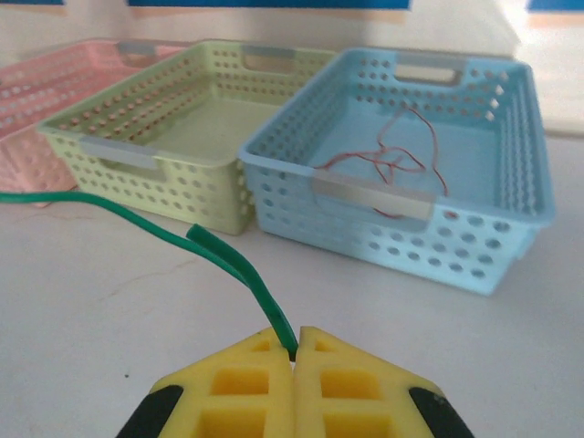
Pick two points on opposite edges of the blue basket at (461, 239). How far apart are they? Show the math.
Real size: about 21.1 cm
Edge pixels: (275, 114), (552, 193)
Size in the image = sqrt((552 - 275)^2 + (193 - 114)^2) = 288 px
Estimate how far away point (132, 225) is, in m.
0.34
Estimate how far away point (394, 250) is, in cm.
26.2
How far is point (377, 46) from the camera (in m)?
0.46
